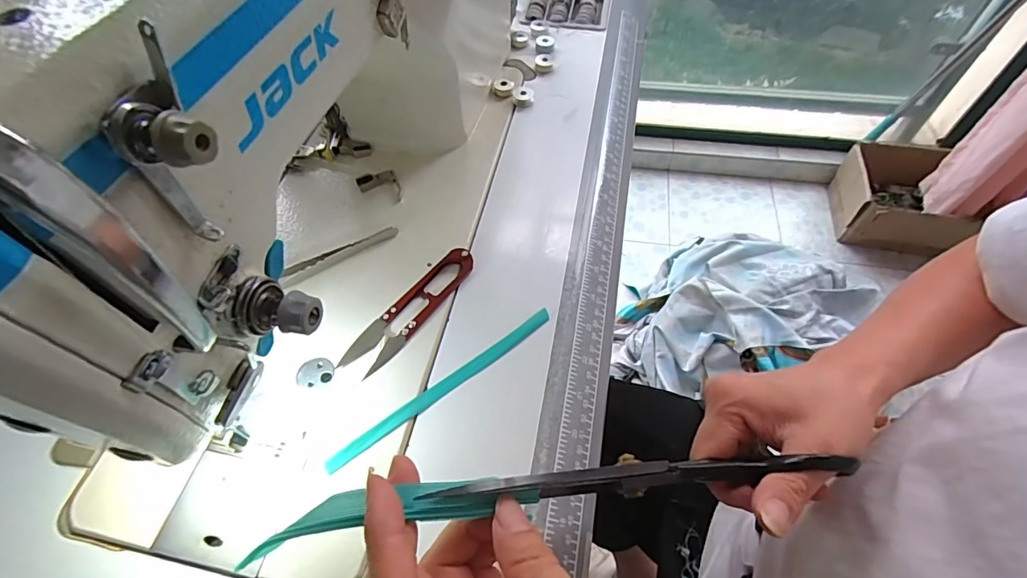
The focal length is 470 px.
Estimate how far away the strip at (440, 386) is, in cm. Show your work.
Endpoints: (324, 470), (548, 315)
True size ~ 17.5 cm
Apparent size = sqrt((548 - 324)**2 + (470 - 315)**2) = 272 px
Distance = focal length * true size / apparent size = 470 * 17.5 / 272 = 30.2 cm
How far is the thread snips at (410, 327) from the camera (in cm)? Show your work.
Endpoints: (341, 367), (462, 248)
True size ~ 11.8 cm
Apparent size = sqrt((462 - 341)**2 + (367 - 248)**2) = 170 px
Distance = focal length * true size / apparent size = 470 * 11.8 / 170 = 32.6 cm
